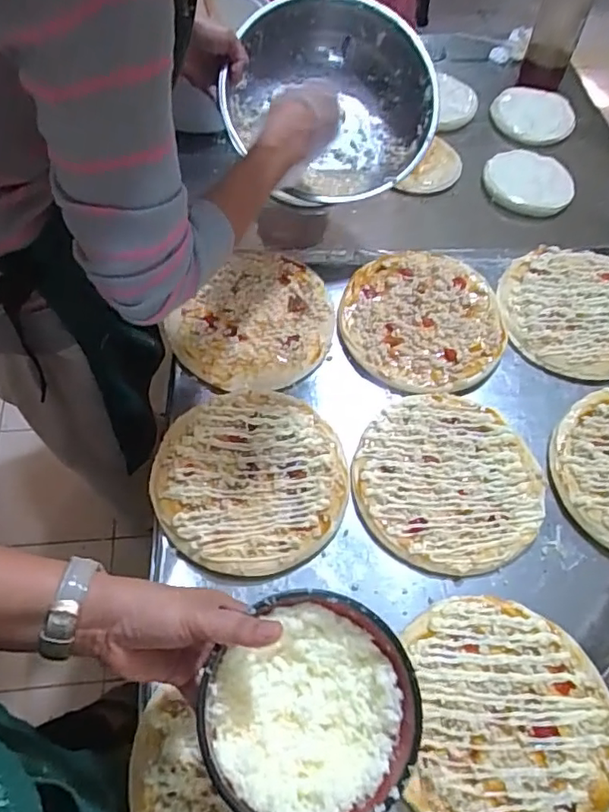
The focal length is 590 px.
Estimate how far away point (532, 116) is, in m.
1.07
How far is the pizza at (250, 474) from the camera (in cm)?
61.2
